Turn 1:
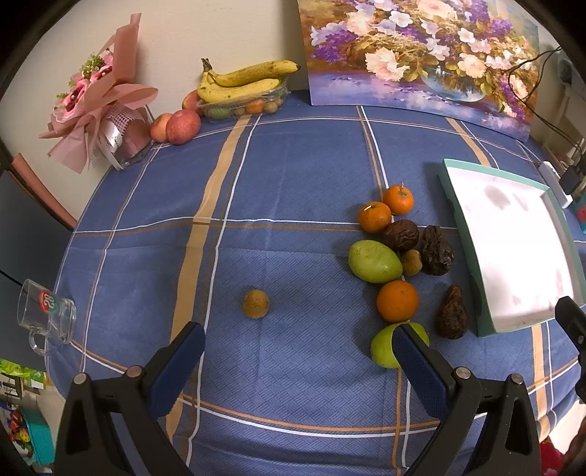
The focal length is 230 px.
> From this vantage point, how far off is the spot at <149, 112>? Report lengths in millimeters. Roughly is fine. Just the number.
365
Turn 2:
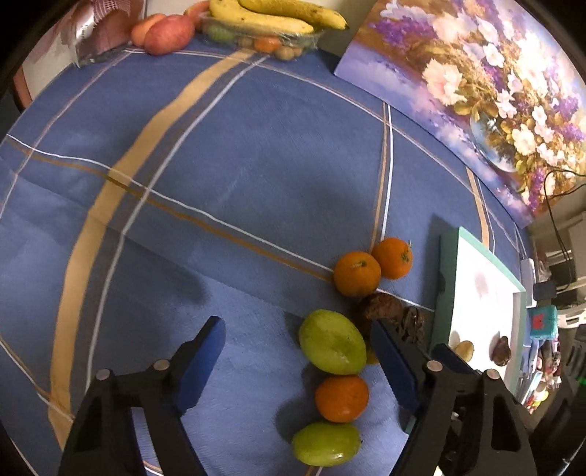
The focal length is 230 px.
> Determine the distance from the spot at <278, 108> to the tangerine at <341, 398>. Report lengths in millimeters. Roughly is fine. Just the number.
261
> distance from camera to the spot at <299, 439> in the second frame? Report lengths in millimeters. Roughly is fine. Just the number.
115
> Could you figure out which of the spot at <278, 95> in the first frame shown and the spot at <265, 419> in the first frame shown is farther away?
spot at <278, 95> in the first frame shown
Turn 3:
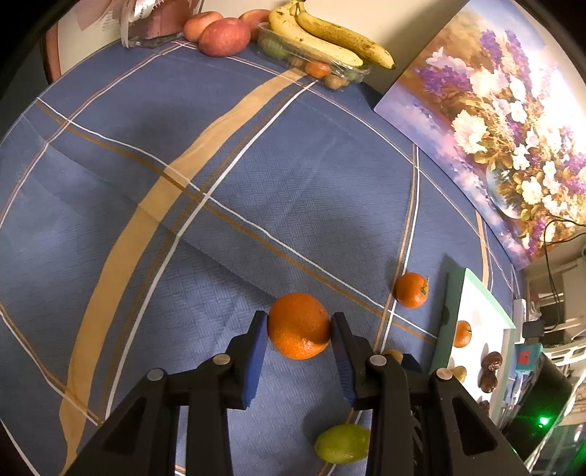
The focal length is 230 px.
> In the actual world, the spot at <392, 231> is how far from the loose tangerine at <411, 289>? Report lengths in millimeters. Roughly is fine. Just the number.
69
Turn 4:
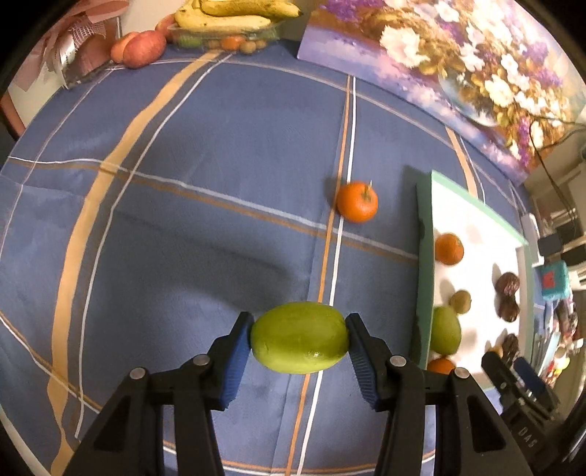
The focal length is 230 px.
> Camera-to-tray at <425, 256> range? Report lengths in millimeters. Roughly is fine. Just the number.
183
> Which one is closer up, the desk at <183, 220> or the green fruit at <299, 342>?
green fruit
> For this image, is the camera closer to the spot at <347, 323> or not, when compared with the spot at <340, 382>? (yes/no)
Yes
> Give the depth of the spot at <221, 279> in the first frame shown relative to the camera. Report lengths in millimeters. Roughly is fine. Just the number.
230
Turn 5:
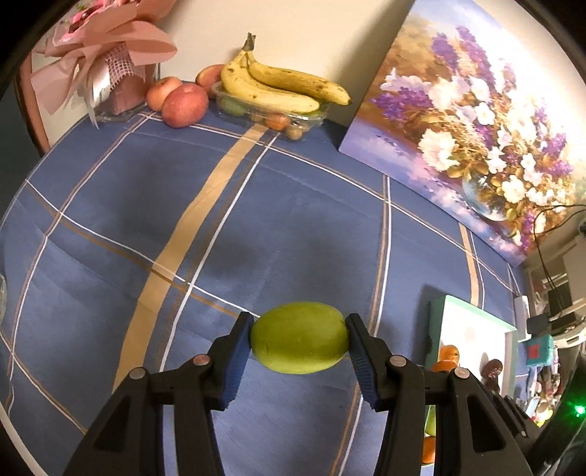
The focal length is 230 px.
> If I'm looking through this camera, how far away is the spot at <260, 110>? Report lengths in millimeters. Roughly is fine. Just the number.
288
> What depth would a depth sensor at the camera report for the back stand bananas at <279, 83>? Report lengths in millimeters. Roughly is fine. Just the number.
273
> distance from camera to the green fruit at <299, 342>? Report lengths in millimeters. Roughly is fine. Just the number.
93
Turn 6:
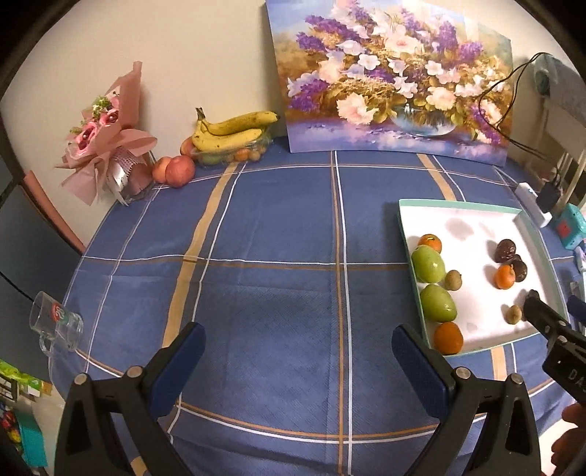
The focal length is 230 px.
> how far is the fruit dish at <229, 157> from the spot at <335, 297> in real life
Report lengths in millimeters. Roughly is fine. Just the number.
397
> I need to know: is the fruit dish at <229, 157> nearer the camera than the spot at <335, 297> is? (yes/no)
No
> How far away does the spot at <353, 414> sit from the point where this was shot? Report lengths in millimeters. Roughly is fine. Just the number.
184
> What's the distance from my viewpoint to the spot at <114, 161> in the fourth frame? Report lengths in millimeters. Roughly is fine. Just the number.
153
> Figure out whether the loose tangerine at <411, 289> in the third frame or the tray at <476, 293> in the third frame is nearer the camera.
loose tangerine
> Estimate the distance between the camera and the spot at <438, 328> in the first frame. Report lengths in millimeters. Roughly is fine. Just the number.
169
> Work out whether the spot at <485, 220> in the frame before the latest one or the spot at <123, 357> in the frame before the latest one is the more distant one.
spot at <485, 220> in the frame before the latest one
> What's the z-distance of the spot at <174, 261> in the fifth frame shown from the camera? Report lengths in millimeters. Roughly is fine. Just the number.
200
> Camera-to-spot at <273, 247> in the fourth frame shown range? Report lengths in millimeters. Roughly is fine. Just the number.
170
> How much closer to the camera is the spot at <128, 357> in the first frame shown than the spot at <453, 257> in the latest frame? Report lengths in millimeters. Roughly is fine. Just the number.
66
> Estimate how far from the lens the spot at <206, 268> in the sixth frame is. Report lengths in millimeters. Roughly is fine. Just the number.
313
